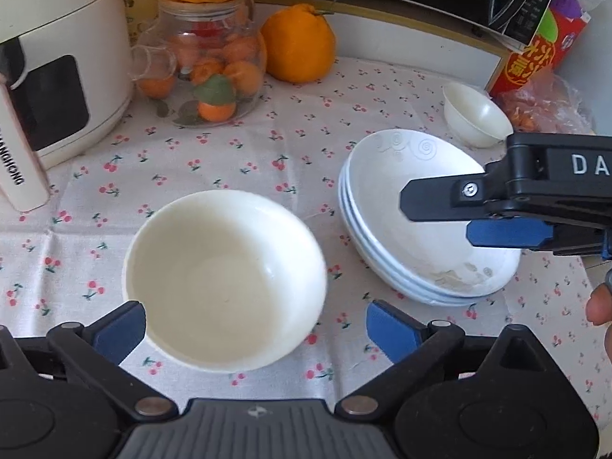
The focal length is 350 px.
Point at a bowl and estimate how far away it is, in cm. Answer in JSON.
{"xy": [225, 273], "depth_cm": 23.3}
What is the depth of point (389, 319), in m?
0.12
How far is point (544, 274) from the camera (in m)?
0.29
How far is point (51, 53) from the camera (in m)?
0.20
